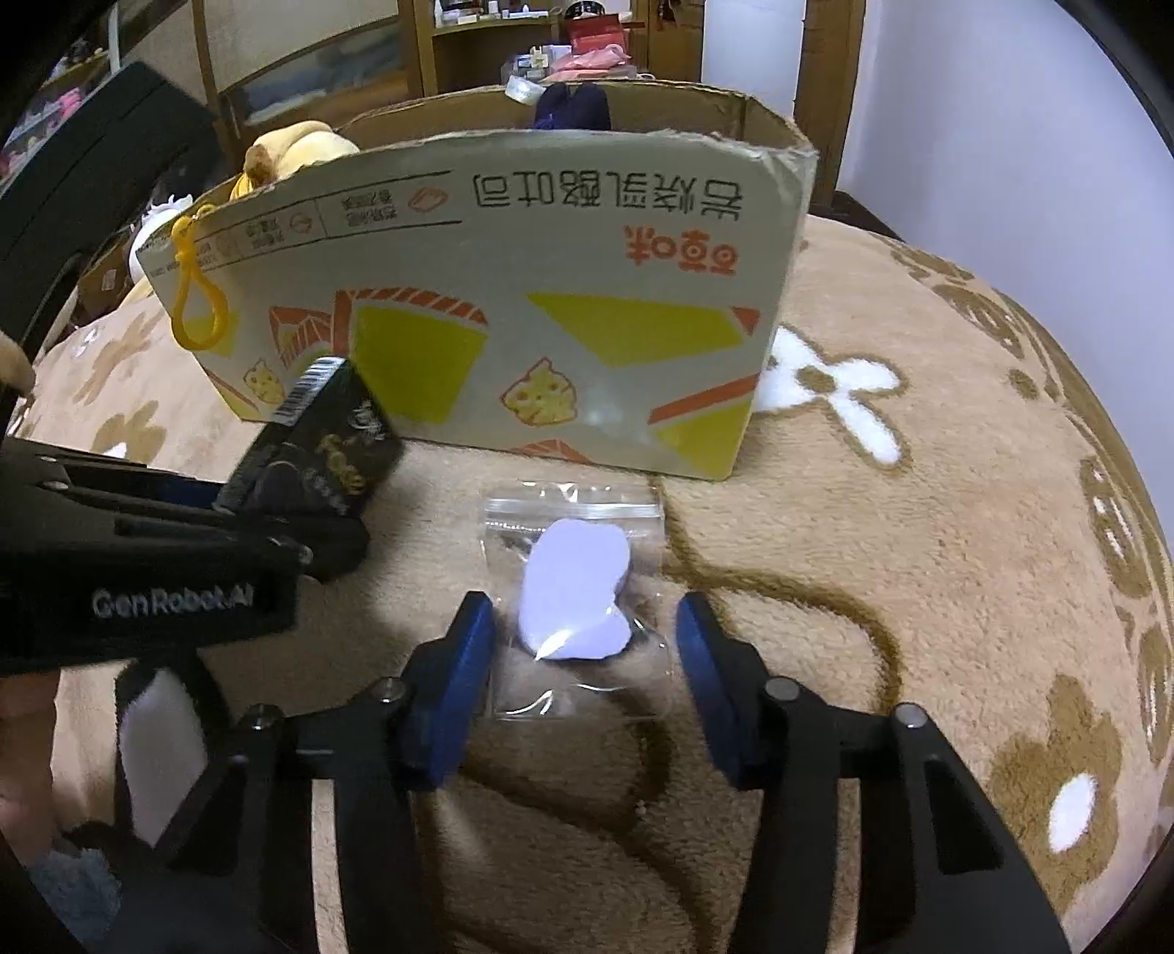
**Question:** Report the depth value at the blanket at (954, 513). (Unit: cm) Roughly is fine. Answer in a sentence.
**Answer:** The blanket at (954, 513) is at a depth of 13cm.

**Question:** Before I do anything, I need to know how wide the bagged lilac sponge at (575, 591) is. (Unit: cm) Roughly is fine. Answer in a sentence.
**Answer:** In reality, the bagged lilac sponge at (575, 591) is 3cm wide.

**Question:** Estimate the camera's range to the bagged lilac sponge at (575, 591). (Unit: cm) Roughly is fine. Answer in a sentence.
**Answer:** From the viewpoint of this photo, the bagged lilac sponge at (575, 591) is 12cm away.

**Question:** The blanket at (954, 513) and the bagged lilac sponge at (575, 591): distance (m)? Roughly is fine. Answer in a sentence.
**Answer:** The blanket at (954, 513) and the bagged lilac sponge at (575, 591) are 0.15m apart.

